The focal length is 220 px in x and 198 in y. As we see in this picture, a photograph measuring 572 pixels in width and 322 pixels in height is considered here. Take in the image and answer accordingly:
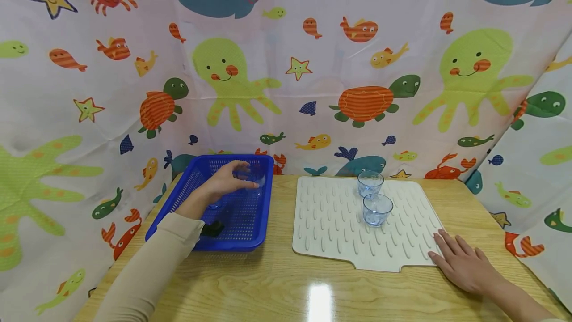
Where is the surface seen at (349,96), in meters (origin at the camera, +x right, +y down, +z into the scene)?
(0.172, -0.189, 0.573)

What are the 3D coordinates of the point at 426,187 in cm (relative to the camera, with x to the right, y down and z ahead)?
(46.8, 9.6, 71.6)

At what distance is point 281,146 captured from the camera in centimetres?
71.0

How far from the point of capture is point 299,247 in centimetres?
55.3

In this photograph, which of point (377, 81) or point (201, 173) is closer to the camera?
point (377, 81)

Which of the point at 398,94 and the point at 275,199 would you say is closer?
the point at 398,94

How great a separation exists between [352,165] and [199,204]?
19.95 inches

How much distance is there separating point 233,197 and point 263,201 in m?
0.18

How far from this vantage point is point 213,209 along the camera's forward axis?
0.66 metres

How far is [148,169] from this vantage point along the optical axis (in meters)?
0.62

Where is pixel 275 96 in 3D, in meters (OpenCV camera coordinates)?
(-0.026, -0.198, 0.597)

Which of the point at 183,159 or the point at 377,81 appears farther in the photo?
the point at 183,159

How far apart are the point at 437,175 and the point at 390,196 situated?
0.664ft

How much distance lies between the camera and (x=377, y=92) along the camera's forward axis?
1.823 feet

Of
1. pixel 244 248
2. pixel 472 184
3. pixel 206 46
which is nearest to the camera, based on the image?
pixel 244 248

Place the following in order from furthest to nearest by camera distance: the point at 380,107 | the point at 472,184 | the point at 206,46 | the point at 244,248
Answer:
the point at 472,184
the point at 380,107
the point at 206,46
the point at 244,248

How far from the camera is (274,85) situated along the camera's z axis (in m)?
0.58

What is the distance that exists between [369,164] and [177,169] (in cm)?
67.9

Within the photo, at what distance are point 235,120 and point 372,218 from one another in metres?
0.50

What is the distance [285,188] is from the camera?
2.387 ft

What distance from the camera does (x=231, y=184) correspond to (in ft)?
1.54

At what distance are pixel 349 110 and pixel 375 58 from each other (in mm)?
150

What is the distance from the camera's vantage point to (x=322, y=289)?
46.9 centimetres
